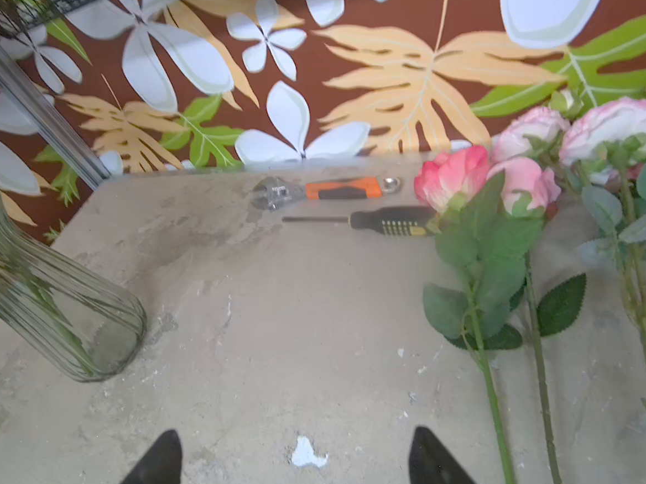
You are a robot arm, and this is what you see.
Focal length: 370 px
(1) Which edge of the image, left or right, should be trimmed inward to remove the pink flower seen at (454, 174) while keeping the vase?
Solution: right
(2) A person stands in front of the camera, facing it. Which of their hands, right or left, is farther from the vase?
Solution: left
